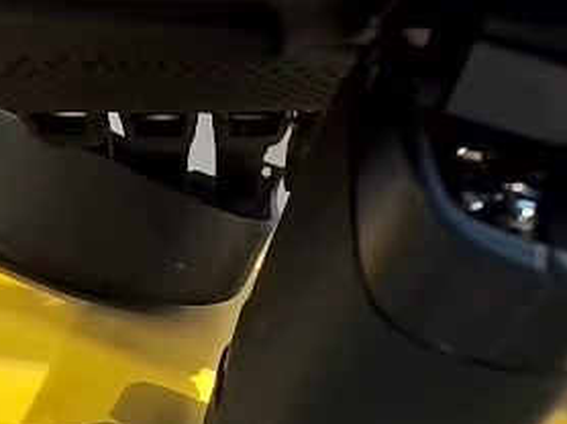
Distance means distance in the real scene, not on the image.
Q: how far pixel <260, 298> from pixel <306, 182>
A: Estimated: 1.7 cm.
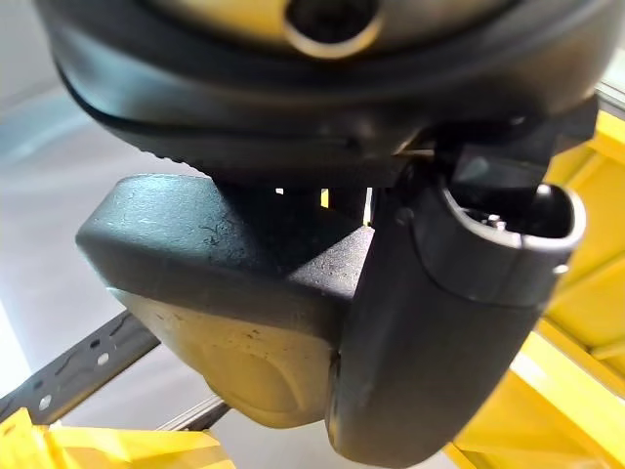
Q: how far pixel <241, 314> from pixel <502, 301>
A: Estimated: 6.5 cm.
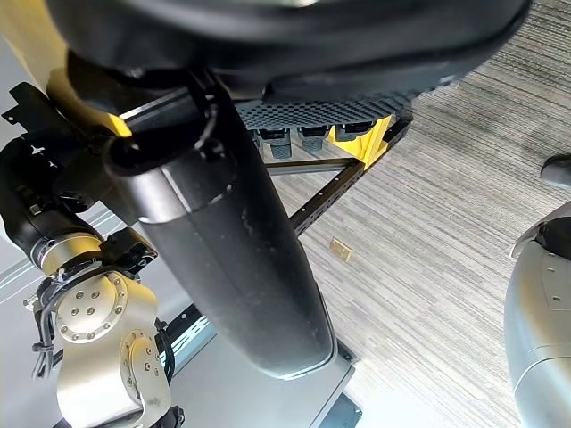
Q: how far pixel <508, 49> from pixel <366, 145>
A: Estimated: 30.2 cm.
